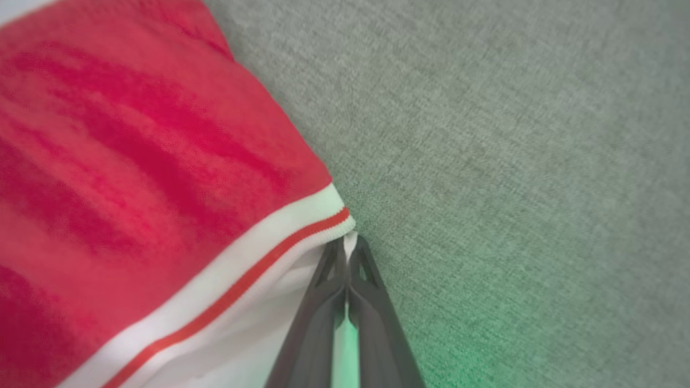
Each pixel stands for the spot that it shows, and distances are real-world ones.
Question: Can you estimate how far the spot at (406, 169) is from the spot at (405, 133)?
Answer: 1.2 cm

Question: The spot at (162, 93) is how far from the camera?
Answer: 9.0 cm

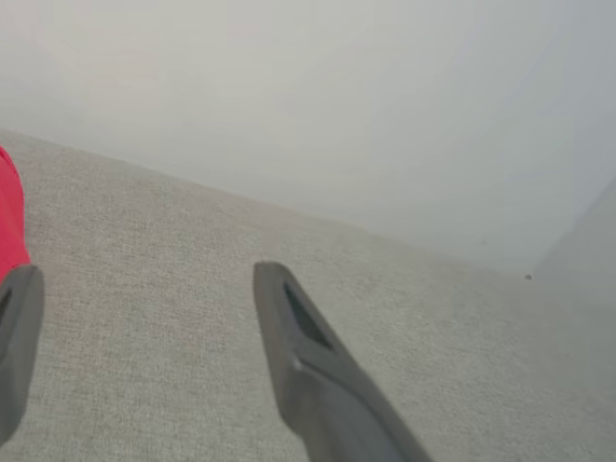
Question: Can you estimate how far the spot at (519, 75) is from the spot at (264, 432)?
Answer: 56.2 cm

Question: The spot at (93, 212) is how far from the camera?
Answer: 34.4 cm

